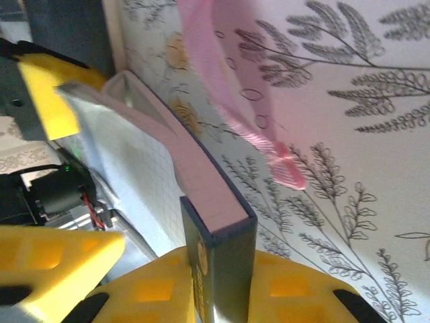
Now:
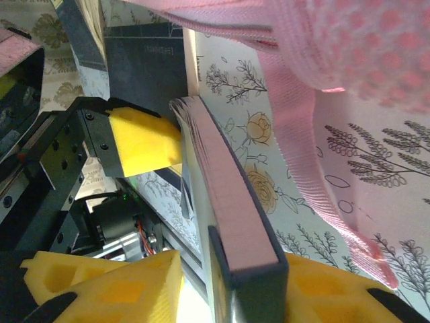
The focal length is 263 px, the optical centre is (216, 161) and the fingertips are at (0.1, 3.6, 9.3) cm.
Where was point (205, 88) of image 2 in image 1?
[122, 17]
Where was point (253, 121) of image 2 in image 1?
[171, 45]
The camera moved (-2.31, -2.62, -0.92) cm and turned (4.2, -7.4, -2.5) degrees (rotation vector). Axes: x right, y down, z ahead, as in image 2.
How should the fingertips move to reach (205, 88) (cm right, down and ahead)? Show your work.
Match in image 1: (122, 17)
Lens distortion: small
Without the rotation = (122, 17) rotated by (-4.2, 7.4, 2.5) degrees = (167, 43)
Shift in y = 43 - 88 = -45 px
Pixels from centre = 43 - 161 = -118 px
Depth = (focal length * move down - pixels from centre * move ahead) / shift = (263 * (-2.62) - (-118) * (-0.92)) / (-45) = (-689.06 - 108.56) / (-45) = -797.62 / (-45) = 17.7 cm
Right of the camera = (x - centre x) * depth / focal length = (205 - 216) * 17.7 / 263 = -0.7 cm
Down from the camera = (y - centre y) * depth / focal length = (88 - 161) * 17.7 / 263 = -4.9 cm
From the fingertips = (right, down, depth) - fingertips = (-0.7, -4.9, 17.7) - (0.1, 3.6, 9.3) = (-0.8, -8.5, 8.4) cm
If I closed now, would that point be between the fingertips? no
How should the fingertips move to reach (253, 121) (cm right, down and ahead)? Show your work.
Match in image 1: (171, 45)
Lens distortion: small
Without the rotation = (171, 45) rotated by (-4.2, 7.4, 2.5) degrees = (211, 68)
Shift in y = 68 - 121 = -53 px
Pixels from centre = 68 - 161 = -93 px
Depth = (focal length * move down - pixels from centre * move ahead) / shift = (263 * (-2.62) - (-93) * (-0.92)) / (-53) = (-689.06 - 85.56) / (-53) = -774.62 / (-53) = 14.6 cm
Right of the camera = (x - centre x) * depth / focal length = (253 - 216) * 14.6 / 263 = 2.1 cm
Down from the camera = (y - centre y) * depth / focal length = (121 - 161) * 14.6 / 263 = -2.2 cm
From the fingertips = (right, down, depth) - fingertips = (2.1, -2.2, 14.6) - (0.1, 3.6, 9.3) = (2.0, -5.8, 5.3) cm
If I closed now, would that point be between the fingertips? no
